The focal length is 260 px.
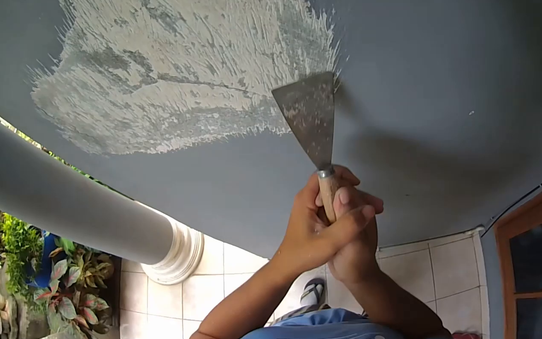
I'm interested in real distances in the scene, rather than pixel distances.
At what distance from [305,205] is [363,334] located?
0.19 metres

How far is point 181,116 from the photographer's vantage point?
27.4cm

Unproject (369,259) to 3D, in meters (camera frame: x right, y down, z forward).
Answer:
(0.104, 0.095, 0.254)

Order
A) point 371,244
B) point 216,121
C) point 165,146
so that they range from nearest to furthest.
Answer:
1. point 371,244
2. point 216,121
3. point 165,146

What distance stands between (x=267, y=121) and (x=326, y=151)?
8.0cm

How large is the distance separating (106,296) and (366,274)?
6.558 ft

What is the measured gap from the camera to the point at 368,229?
0.25 metres

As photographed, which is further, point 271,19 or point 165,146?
point 165,146

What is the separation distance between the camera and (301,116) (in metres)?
0.23

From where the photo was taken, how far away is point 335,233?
23.8 centimetres

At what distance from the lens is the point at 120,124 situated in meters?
0.28

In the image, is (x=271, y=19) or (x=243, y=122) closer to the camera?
(x=271, y=19)

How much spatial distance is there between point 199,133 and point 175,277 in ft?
4.79

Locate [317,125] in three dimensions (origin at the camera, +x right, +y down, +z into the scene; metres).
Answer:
(0.043, -0.041, 0.240)

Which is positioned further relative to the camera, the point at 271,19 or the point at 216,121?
the point at 216,121

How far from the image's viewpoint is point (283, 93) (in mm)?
218

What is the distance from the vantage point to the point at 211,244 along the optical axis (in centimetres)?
154.2

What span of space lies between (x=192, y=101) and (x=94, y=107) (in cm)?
11.9

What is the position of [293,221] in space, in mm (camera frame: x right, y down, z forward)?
(24, 55, 278)

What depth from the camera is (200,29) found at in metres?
0.18

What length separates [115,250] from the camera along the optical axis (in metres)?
1.32

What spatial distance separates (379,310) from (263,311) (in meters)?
0.15

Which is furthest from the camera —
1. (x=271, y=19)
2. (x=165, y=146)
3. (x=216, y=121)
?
(x=165, y=146)
